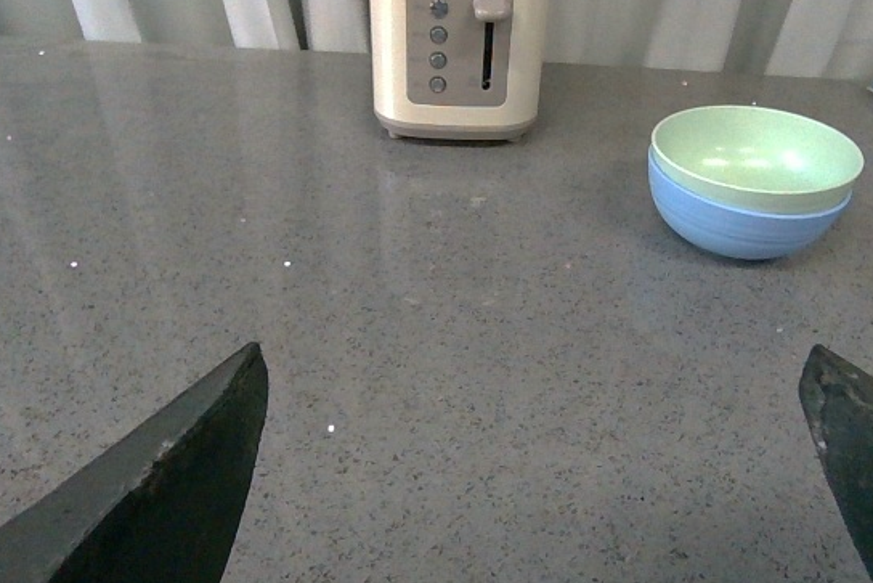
Prompt: Tell me if the blue bowl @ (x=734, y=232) is further right than the fingers. Return a boolean.
Response: true

Prompt: What advance is still needed to bring the fingertips level with the blue bowl?
Response: Approximately 28.0 cm.

